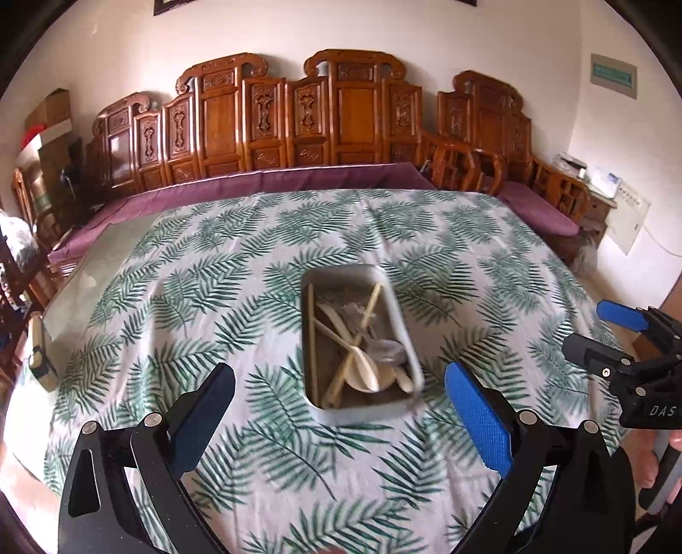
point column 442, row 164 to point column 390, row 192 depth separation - 11 inches
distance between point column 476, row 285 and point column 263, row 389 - 15 inches
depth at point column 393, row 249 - 20 inches
